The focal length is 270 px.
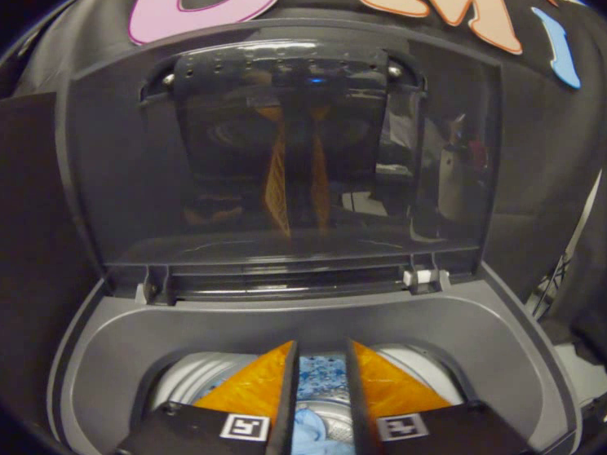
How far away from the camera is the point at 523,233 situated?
47.9cm

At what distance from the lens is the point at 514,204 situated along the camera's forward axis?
1.440 ft

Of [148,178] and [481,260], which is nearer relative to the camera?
[148,178]

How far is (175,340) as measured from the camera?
0.614 feet

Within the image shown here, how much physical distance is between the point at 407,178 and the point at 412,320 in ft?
0.422

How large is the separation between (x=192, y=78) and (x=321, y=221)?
148 mm

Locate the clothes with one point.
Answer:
[321, 436]

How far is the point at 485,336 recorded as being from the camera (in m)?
0.152

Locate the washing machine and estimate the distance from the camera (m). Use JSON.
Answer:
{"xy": [128, 346], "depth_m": 0.159}

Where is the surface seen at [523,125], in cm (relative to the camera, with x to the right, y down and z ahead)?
(41.5, -24.1, 34.9)

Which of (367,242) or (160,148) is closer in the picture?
(160,148)

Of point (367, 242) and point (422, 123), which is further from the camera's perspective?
point (367, 242)

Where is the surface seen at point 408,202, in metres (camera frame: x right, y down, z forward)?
(0.080, -0.023, 0.193)

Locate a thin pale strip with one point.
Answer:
[590, 202]

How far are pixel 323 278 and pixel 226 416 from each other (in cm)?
15.7

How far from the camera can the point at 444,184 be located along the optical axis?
7.27 inches

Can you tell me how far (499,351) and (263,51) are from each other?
277 millimetres

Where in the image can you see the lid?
(290, 167)

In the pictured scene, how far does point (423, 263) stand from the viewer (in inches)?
8.23

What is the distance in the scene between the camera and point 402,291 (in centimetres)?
20.0

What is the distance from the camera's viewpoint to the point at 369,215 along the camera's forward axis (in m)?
0.199
